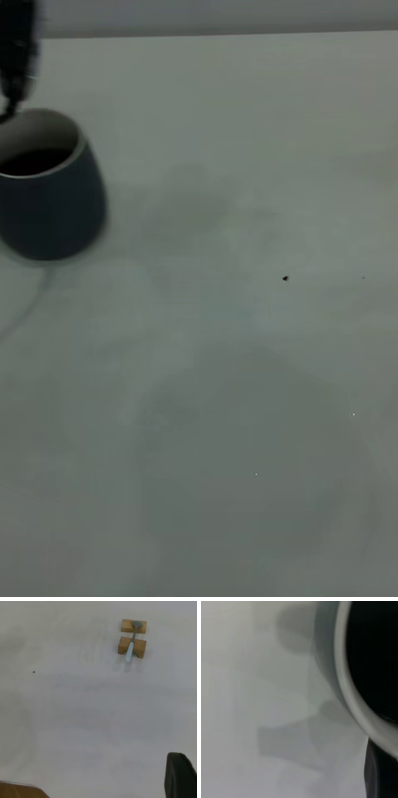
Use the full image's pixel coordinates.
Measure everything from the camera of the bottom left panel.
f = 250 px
Q1. From the camera, how far is the spoon at pixel [131, 642] in cm?
A1. 55.4 centimeters.

Q2. how far apart the surface at [151, 748] and the spoon at pixel [131, 642]
Give it in cm.
A2. It's about 23.6 centimeters.

Q3. is the surface at [138, 614] more distant from the lens than the surface at [138, 675]
Return a boolean.
A3. True

